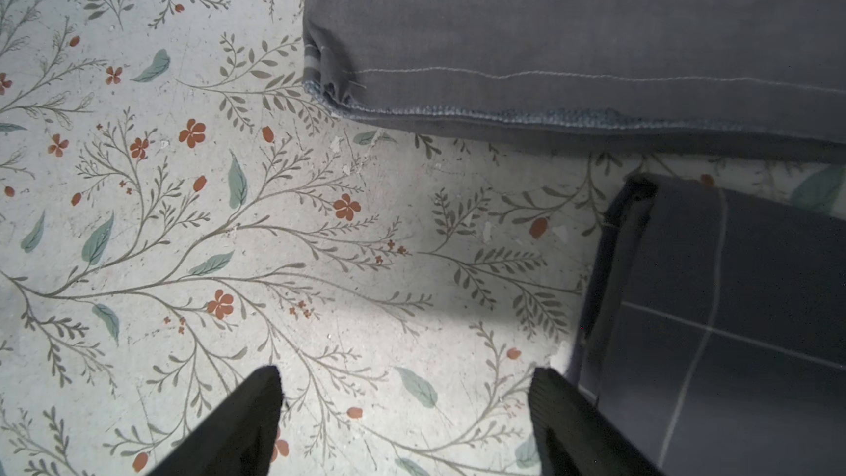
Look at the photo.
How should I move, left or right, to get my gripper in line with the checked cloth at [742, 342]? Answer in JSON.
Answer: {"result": "right"}
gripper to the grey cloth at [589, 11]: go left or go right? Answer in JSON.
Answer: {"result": "right"}
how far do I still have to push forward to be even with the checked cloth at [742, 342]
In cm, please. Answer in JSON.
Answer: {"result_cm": 3.4}
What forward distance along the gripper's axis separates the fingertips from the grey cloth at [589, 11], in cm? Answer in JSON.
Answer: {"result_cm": 11.6}
